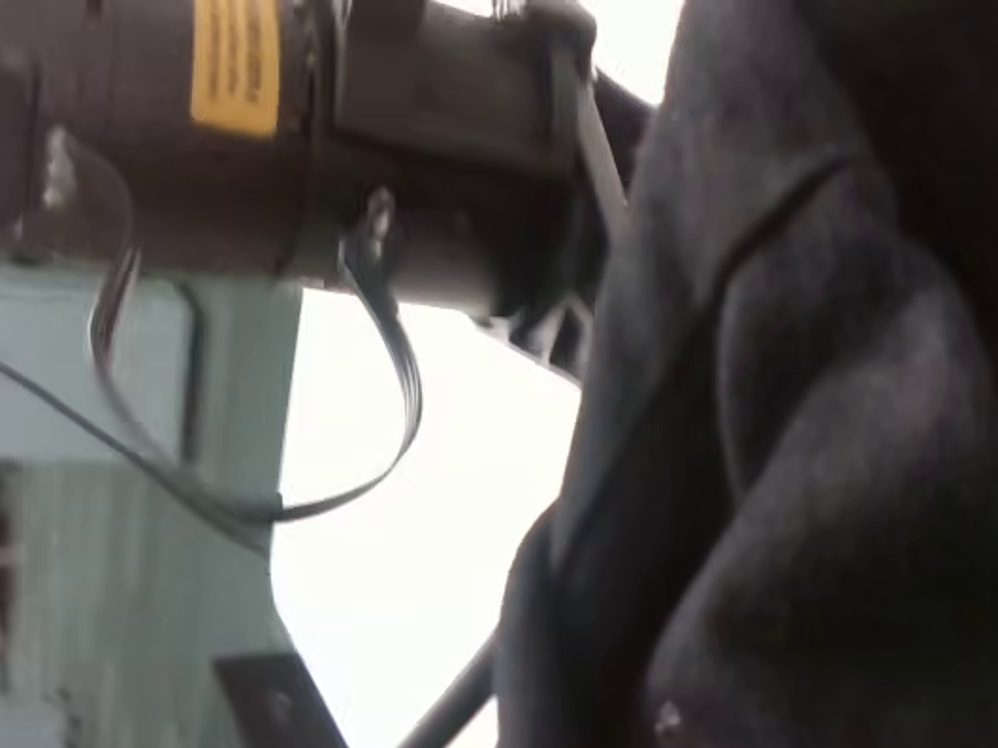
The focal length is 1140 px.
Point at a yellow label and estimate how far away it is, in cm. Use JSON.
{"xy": [236, 66], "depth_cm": 20.5}
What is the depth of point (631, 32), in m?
0.353
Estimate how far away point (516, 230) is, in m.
0.237
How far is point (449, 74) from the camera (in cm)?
22.2
